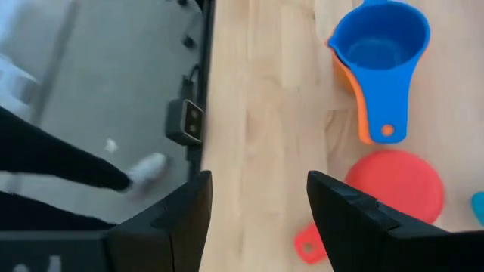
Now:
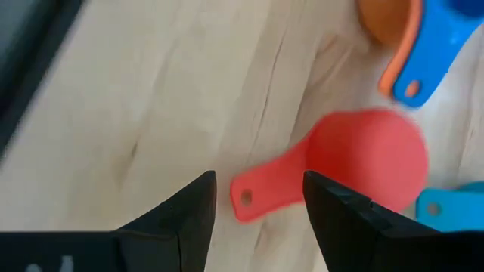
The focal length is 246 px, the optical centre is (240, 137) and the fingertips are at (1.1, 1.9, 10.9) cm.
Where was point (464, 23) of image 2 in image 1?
[397, 72]
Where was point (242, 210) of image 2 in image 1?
[307, 256]
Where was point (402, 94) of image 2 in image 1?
[380, 137]
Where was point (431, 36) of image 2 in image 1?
[375, 94]
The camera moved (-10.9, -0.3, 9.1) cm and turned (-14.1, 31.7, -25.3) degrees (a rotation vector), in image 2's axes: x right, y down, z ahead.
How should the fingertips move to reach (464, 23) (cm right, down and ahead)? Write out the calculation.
In image 1: (397, 72)
Lens distortion: small
Corrected for the turn = (397, 72) rotated by (14.1, -31.7, 25.3) degrees = (274, 61)
Shift in x = 274 - 464 = -190 px
Pixels from centre = 274 - 240 = 34 px
Depth = (focal length * move right - pixels from centre * move ahead) / shift = (246 * (-10.9) - 34 * 9.1) / (-190) = (-2681.4 - 309.4) / (-190) = -2990.8 / (-190) = 15.7 cm
Right of the camera: about 14.5 cm
Down from the camera: about -7.4 cm
Offset = (right, down, depth) - fingertips = (14.5, -7.4, 15.7) - (1.1, 1.9, 10.9) = (13.4, -9.3, 4.8) cm
Between the fingers? no
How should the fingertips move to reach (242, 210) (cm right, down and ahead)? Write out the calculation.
In image 1: (307, 256)
Lens distortion: small
Corrected for the turn = (307, 256) rotated by (14.1, -31.7, 25.3) degrees = (128, 179)
Shift in x = 128 - 242 = -114 px
Pixels from centre = 128 - 240 = -112 px
Depth = (focal length * move right - pixels from centre * move ahead) / shift = (246 * (-10.9) - (-112) * 9.1) / (-114) = (-2681.4 - (-1019.2)) / (-114) = -1662.2 / (-114) = 14.6 cm
Right of the camera = (x - centre x) * depth / focal length = (242 - 240) * 14.6 / 246 = 0.1 cm
Down from the camera = (y - centre y) * depth / focal length = (210 - 137) * 14.6 / 246 = 4.3 cm
Offset = (right, down, depth) - fingertips = (0.1, 4.3, 14.6) - (1.1, 1.9, 10.9) = (-1.0, 2.4, 3.7) cm
Between the fingers? no
